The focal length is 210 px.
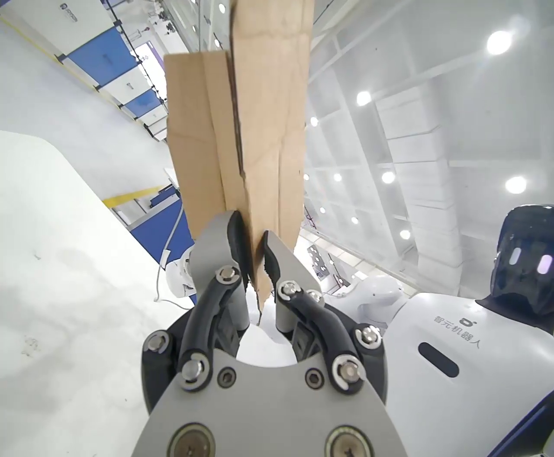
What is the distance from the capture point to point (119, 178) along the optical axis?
2.64 metres

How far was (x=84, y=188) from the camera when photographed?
480 mm

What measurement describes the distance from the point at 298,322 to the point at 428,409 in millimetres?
392

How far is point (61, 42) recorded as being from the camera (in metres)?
2.43

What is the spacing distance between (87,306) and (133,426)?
184 millimetres

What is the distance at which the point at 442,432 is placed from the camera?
264 millimetres

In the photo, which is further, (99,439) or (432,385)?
(432,385)

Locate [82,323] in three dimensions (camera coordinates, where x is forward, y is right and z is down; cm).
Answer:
(28.4, -27.3, 13.0)

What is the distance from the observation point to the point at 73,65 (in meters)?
2.88

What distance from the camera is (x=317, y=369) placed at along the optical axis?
0.06 metres

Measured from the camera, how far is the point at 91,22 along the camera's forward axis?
2.45m

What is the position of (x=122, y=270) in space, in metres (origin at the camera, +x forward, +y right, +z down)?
(0.444, -0.323, 0.079)

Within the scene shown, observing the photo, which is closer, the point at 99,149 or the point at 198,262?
the point at 198,262

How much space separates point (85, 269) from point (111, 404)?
221 millimetres

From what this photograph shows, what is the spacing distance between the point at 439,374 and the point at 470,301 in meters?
0.17

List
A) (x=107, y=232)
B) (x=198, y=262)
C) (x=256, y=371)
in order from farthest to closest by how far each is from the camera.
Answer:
(x=107, y=232) → (x=198, y=262) → (x=256, y=371)

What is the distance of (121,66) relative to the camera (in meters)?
3.43
